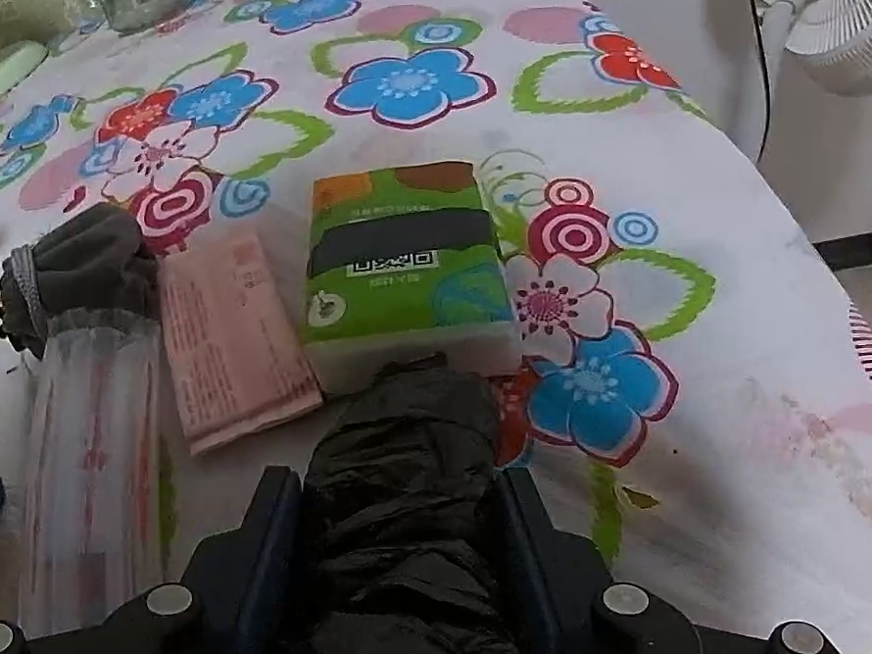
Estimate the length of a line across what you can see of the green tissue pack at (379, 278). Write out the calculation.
Real span ≈ 5.0 cm
Edge pixels: (306, 287), (501, 264)
Span in pixels = sqrt((501 - 306)^2 + (287 - 264)^2) = 196 px
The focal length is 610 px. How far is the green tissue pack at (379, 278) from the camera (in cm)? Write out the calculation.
Depth = focal length * real span / span in pixels = 610 * 5.0 / 196 = 15.6 cm
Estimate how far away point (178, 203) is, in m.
0.245
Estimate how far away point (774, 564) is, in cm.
11.0
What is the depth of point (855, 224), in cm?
92.0
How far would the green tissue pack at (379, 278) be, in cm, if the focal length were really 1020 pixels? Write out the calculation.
Depth = focal length * real span / span in pixels = 1020 * 5.0 / 196 = 26.0 cm
